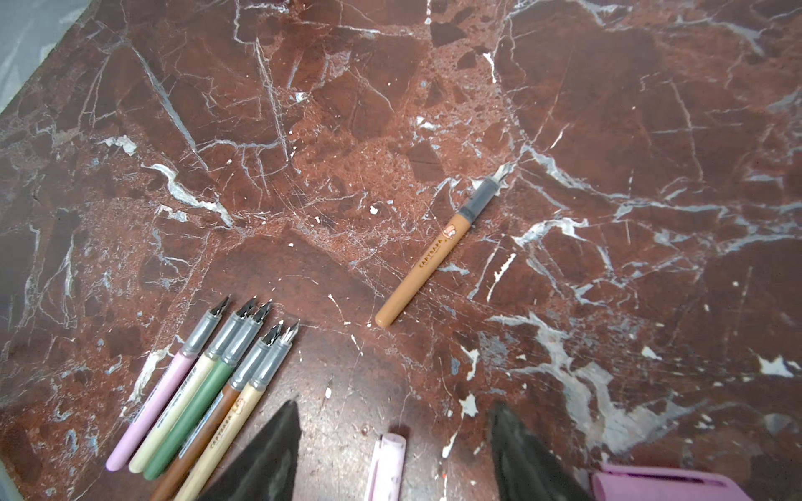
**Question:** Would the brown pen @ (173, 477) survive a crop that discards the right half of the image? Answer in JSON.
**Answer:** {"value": "yes"}

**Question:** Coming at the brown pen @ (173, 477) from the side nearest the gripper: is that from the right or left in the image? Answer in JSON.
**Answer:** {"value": "right"}

